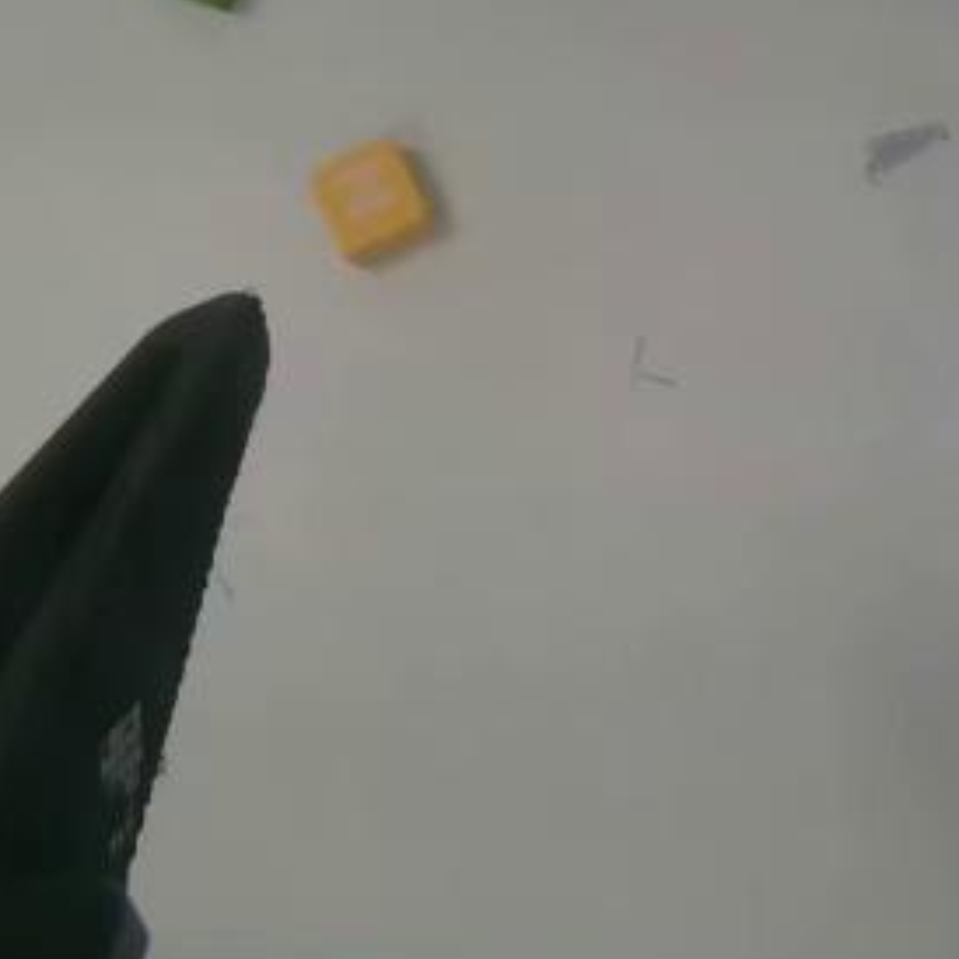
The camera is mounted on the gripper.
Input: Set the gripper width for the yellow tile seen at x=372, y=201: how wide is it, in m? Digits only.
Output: 0.030
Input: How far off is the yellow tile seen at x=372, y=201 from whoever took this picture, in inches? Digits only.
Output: 13.6
